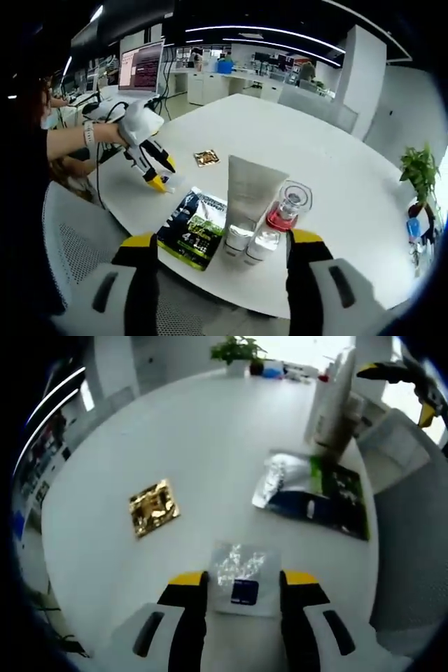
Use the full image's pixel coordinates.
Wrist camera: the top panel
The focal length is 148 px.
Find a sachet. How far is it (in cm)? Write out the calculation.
Position in the image: (206, 158)
Edges: (195, 161), (216, 155)
Apparent span = sqrt((216 - 195)^2 + (161 - 155)^2) = 22 px
True span ≈ 6.5 cm
Distance from the camera = focal length * true span / apparent span = 148 * 6.5 / 22 = 43.7 cm
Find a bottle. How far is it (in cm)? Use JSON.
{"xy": [285, 210], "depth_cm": 14.3}
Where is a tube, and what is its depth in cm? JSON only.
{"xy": [246, 203], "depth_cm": 15.7}
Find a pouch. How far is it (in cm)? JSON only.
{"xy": [196, 225], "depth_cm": 26.7}
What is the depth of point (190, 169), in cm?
39.0
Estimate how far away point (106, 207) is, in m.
0.271
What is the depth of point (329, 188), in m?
0.364
